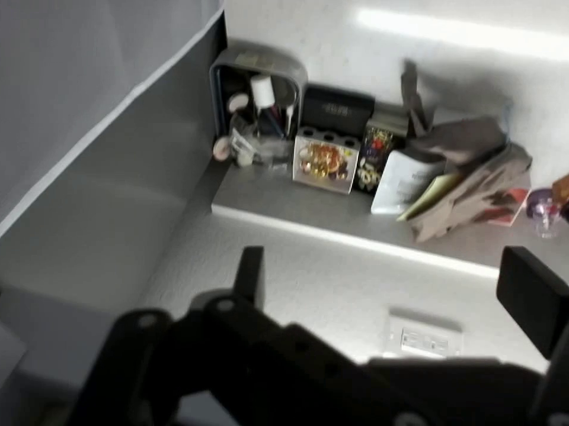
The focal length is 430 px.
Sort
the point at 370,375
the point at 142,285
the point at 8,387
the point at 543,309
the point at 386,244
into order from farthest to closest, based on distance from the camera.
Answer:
the point at 386,244
the point at 142,285
the point at 8,387
the point at 543,309
the point at 370,375

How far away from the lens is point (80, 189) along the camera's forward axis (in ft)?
1.421

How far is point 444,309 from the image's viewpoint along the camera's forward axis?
2.178ft

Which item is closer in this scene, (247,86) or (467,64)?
(467,64)

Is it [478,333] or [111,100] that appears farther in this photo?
[478,333]

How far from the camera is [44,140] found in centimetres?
35.2

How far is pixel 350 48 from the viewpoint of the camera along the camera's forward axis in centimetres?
62.3

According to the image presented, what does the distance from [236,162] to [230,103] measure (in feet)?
0.430

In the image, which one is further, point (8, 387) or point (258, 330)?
point (8, 387)

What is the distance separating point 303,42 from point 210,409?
51.9 cm

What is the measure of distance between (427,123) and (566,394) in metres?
0.624

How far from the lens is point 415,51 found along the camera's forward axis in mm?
598

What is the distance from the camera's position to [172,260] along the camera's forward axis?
2.315 feet

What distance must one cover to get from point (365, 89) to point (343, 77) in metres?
0.038

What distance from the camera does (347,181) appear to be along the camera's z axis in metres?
0.749

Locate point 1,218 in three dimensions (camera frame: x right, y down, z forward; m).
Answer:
(-0.208, 0.004, 0.328)

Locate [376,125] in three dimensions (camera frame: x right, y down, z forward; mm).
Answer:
(141, -135, 664)

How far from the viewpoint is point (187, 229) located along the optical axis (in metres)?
0.743

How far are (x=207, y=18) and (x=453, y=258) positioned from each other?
515 mm

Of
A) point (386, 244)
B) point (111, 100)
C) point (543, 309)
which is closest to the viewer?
point (543, 309)

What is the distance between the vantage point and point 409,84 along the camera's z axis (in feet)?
2.000

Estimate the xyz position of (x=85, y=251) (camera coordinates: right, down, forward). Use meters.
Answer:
(-0.211, 0.041, 0.469)

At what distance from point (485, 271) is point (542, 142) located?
215mm
